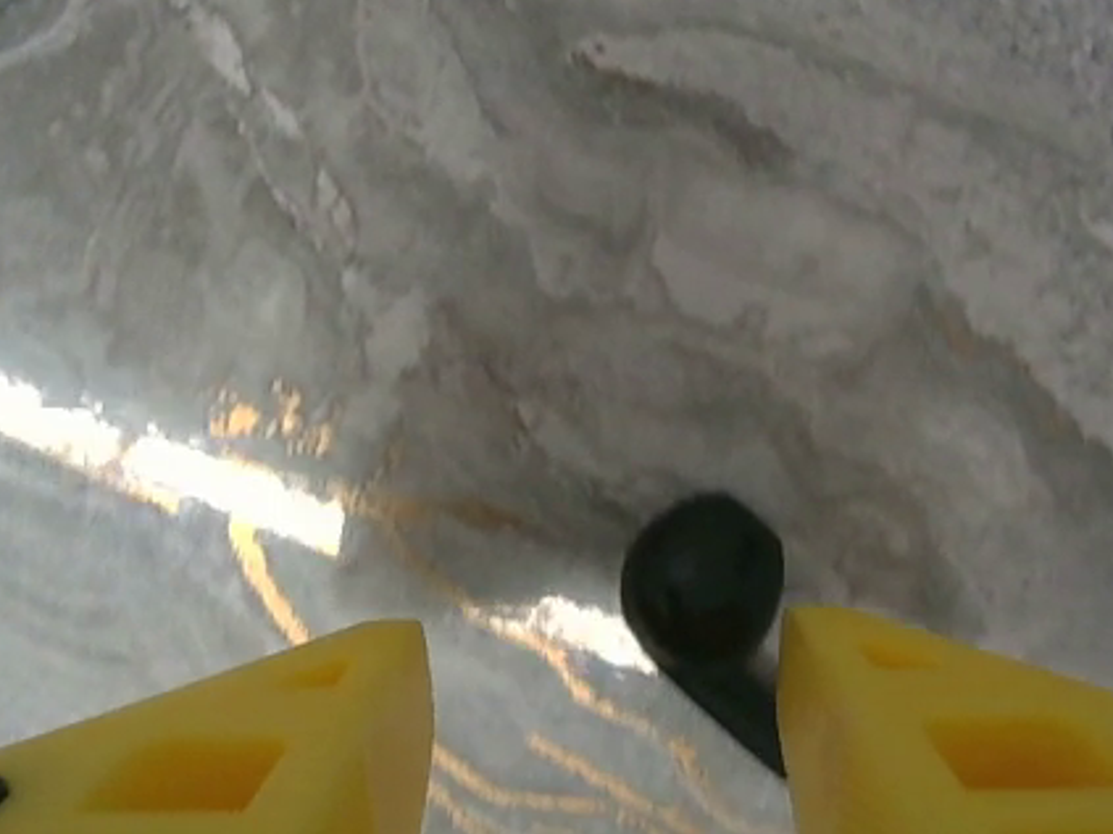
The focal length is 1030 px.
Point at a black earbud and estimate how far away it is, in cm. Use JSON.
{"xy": [703, 572], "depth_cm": 9.8}
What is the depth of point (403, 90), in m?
0.096
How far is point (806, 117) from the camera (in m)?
0.095
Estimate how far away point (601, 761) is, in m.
0.111
